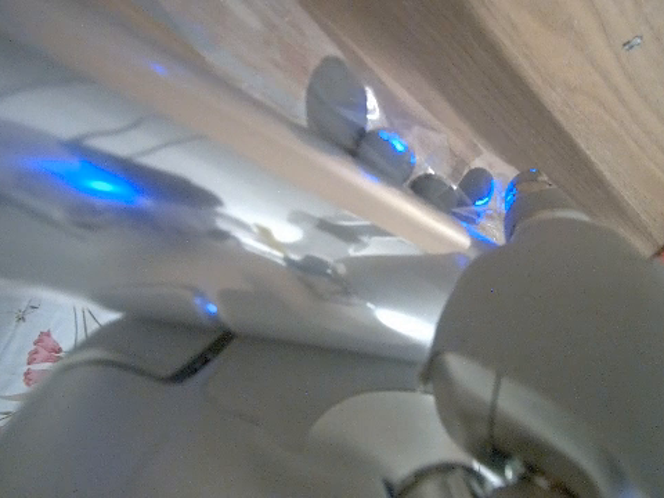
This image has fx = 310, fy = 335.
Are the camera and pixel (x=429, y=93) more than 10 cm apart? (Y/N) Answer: Y.
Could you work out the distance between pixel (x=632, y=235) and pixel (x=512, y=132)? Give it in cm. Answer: Approx. 18.4 cm.
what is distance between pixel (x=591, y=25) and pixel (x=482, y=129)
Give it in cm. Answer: Approx. 8.8 cm.
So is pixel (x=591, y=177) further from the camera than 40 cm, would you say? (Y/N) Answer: N.
